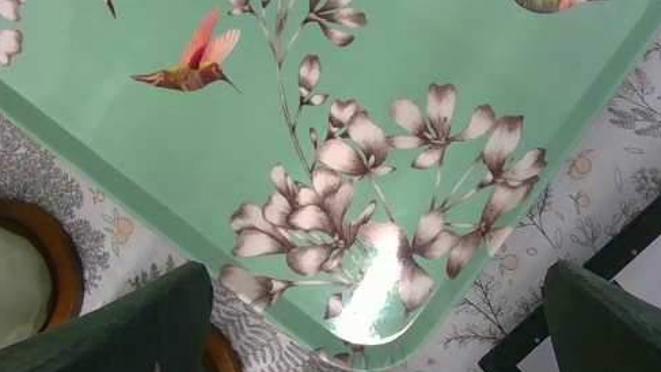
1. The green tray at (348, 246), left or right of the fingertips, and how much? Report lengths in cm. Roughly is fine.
2 to the left
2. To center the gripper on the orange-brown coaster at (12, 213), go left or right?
left
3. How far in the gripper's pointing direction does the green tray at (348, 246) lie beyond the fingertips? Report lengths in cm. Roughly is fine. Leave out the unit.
12
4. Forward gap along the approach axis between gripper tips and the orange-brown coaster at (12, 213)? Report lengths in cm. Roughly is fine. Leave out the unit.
15
